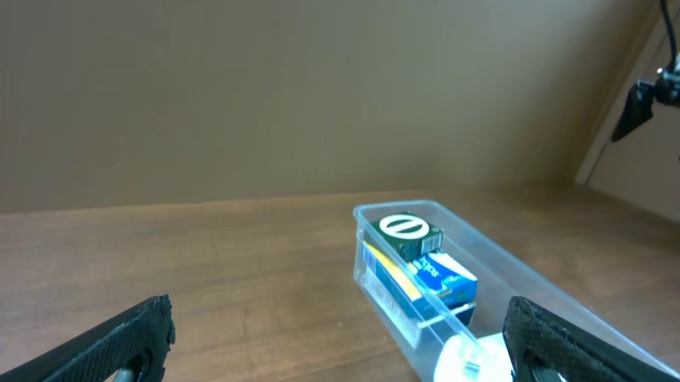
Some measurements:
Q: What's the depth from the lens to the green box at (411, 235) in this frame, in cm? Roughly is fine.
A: 38 centimetres
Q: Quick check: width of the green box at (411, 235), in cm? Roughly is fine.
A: 6 centimetres
